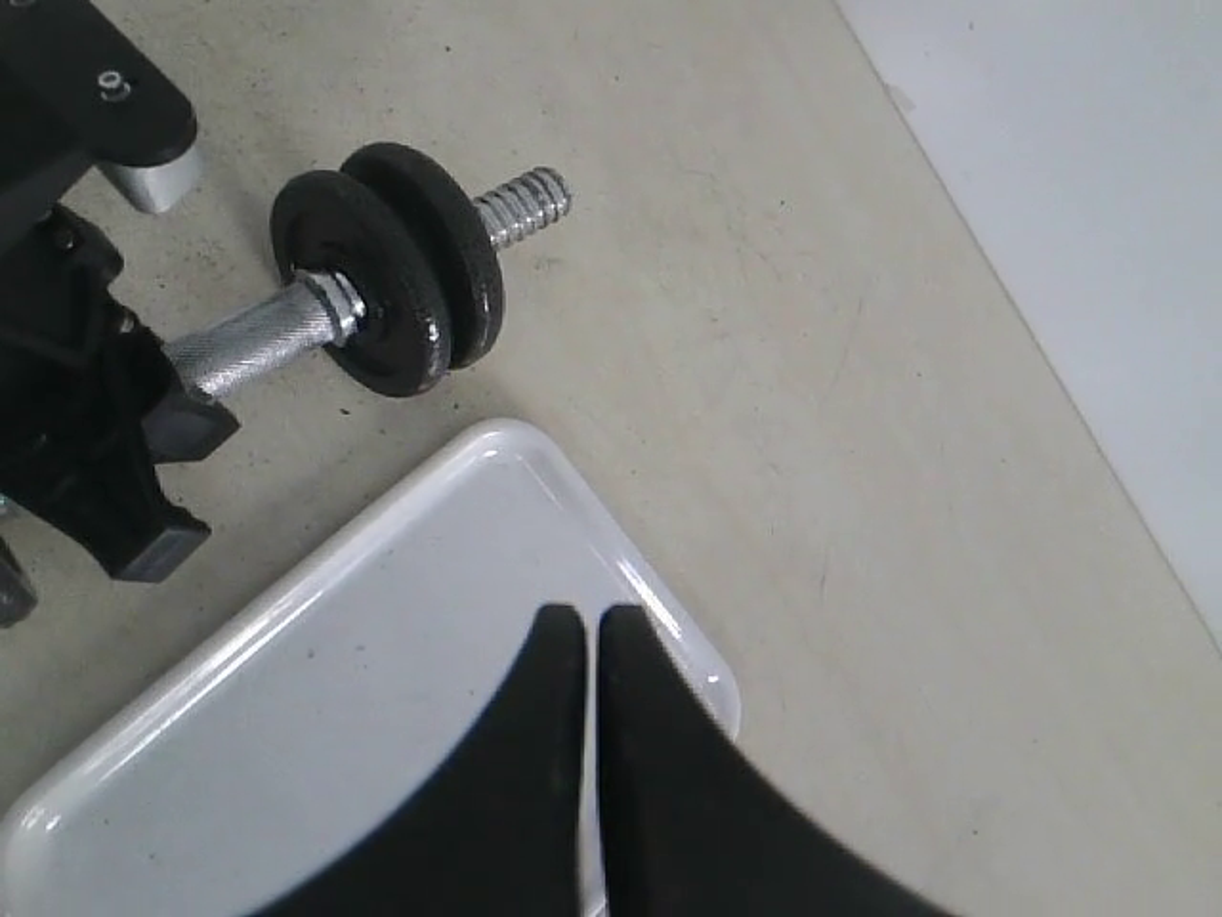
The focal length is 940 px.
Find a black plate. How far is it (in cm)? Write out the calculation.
Pixel: (455, 230)
Endpoints: (386, 143), (493, 341)
Size in pixels = √((493 − 386)² + (341 − 143)²) = 225 px
Actual size ≈ 7.2 cm
Distance = focal length × actual size / size in pixels = 940 × 7.2 / 225 = 30.1 cm
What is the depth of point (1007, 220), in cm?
54.2
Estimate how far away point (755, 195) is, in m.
0.50
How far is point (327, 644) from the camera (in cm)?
38.2
